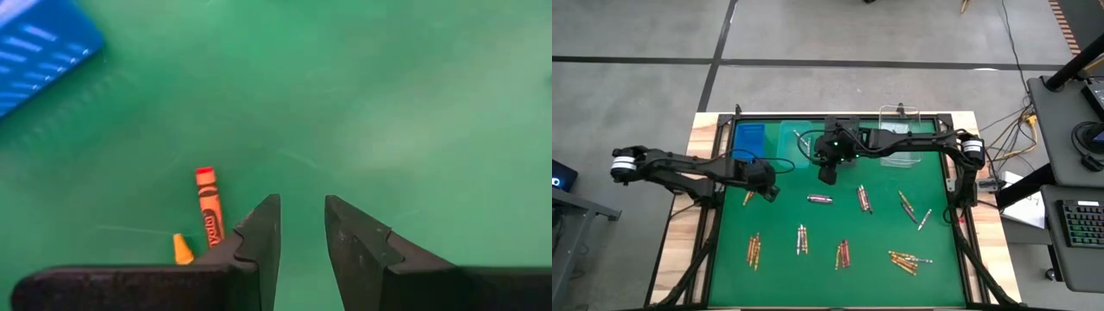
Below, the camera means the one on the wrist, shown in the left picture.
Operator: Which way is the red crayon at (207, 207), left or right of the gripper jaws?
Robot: left
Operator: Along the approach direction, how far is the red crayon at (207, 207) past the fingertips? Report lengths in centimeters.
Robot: 2.6 centimeters
